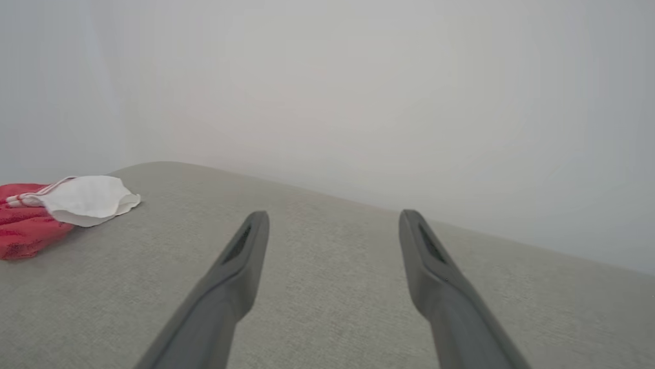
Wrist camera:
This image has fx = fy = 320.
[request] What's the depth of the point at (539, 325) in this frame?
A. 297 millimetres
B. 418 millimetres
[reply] A.
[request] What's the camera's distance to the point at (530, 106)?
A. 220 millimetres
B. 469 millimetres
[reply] B.
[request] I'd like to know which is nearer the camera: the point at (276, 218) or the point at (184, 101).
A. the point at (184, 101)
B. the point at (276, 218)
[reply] B.
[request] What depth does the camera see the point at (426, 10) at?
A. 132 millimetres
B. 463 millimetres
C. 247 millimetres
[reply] B.
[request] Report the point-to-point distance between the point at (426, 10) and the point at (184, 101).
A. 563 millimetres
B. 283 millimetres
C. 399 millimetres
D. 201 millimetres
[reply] A.
